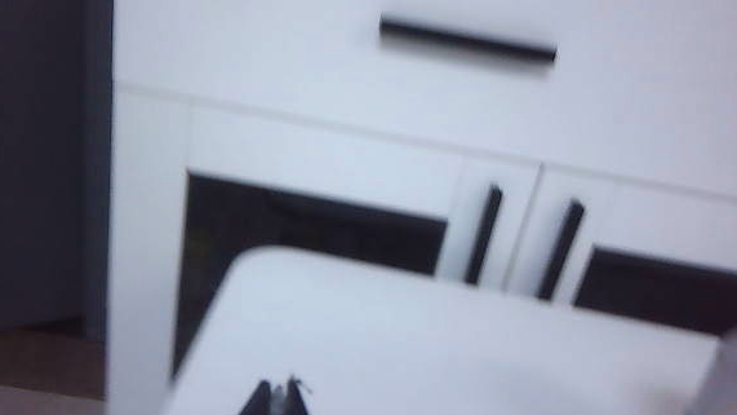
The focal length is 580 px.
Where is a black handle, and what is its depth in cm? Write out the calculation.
Position in the image: (532, 54)
Edge pixels: (380, 25), (554, 57)
Size in pixels = sqrt((554 - 380)**2 + (57 - 25)**2) = 177 px
Physical size ~ 14.7 cm
Distance = focal length * physical size / size in pixels = 580 * 14.7 / 177 = 48.2 cm
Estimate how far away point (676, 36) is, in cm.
49.2
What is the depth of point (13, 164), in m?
1.257
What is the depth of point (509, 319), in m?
0.511
